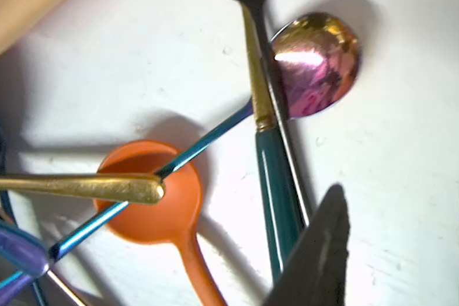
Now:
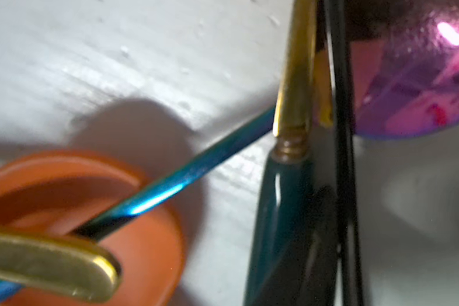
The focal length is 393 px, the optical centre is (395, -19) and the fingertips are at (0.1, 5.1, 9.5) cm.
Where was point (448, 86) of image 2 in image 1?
[316, 86]
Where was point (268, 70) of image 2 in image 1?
[235, 88]
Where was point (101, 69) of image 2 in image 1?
[151, 99]
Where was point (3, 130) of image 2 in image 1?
[103, 138]
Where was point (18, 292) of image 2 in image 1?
[117, 218]
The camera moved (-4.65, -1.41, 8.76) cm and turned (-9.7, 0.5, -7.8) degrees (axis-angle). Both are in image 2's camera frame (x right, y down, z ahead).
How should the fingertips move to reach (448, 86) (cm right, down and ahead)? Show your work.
In image 1: (316, 86)
Lens distortion: small
With the camera's turn undone = (316, 86) rotated by (9.7, -0.5, 7.8) degrees = (306, 6)
Disparity in x = 306 - 448 = -142 px
Pixels from centre = 306 - 395 = -89 px
Depth = (focal length * move right - pixels from centre * move ahead) / disparity = (393 * (-4.65) - (-89) * 8.76) / (-142) = (-1827.45 - (-779.64)) / (-142) = -1047.81 / (-142) = 7.4 cm
Right of the camera ≈ 1.0 cm
Down from the camera ≈ 1.8 cm
Offset = (right, down, depth) - fingertips = (1.0, 1.8, 7.4) - (0.1, 5.1, 9.5) = (0.9, -3.3, -2.1) cm
If I closed now, would that point be between the fingertips? no
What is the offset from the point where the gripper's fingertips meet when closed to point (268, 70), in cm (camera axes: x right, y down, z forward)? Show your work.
In image 1: (235, 88)
Lens distortion: small, but non-square pixels can throw off triangulation
Depth ≈ 8.7 cm
Right of the camera = (x - centre x) * depth / focal length = (268 - 395) * 8.7 / 393 = -2.8 cm
Down from the camera = (y - centre y) * depth / focal length = (70 - (-19)) * 8.7 / 393 = 2.0 cm
Offset = (right, down, depth) - fingertips = (-2.8, 2.0, 8.7) - (0.1, 5.1, 9.5) = (-2.9, -3.1, -0.8) cm
If I closed now, would that point be between the fingertips? no
